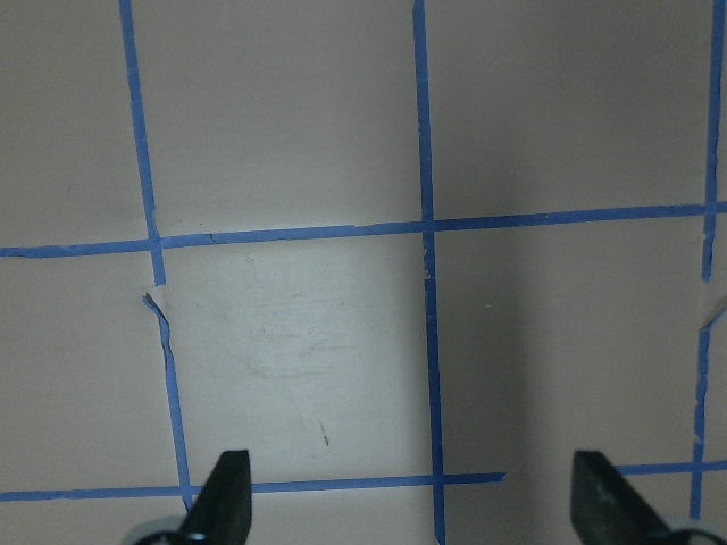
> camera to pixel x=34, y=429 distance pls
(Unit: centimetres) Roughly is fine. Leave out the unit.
50
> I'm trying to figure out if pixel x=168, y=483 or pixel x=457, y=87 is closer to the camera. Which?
pixel x=457, y=87
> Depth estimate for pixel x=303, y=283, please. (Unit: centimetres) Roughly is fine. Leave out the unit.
47
